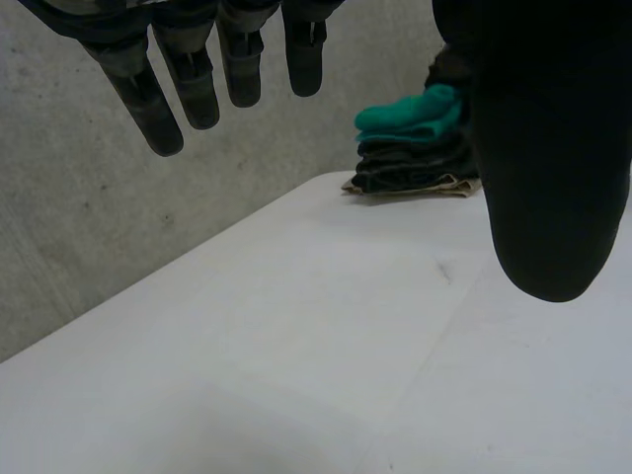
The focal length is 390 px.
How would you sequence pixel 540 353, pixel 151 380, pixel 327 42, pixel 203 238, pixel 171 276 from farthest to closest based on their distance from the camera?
pixel 327 42 > pixel 203 238 > pixel 171 276 > pixel 151 380 > pixel 540 353

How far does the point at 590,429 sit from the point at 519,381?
0.05 m

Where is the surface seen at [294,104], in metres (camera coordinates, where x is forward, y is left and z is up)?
(0.942, 0.054, 0.331)

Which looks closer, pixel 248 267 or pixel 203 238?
pixel 248 267

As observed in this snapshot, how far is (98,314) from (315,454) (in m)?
0.48

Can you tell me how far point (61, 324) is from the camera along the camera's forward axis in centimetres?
59.1

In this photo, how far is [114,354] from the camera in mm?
461

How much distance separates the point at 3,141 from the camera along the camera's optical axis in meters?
0.53

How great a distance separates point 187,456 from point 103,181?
0.49 meters

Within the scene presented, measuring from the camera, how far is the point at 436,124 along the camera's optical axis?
0.58m

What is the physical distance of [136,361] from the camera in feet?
1.41

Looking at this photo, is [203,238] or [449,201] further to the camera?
[203,238]

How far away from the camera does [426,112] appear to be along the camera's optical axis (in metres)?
0.59

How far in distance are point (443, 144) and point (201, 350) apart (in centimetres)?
44.7

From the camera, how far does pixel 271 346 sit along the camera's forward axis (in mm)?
384

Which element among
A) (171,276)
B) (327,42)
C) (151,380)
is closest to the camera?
(151,380)

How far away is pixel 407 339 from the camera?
13.36 inches

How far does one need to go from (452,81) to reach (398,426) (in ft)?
1.64

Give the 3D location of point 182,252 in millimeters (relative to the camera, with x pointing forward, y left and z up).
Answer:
(736, 256, -23)

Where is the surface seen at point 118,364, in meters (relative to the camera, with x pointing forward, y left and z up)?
(0.434, 0.223, -0.141)

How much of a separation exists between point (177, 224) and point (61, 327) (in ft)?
0.82

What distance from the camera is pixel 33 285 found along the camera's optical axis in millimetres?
561

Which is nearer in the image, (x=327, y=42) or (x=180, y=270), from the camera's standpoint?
(x=180, y=270)
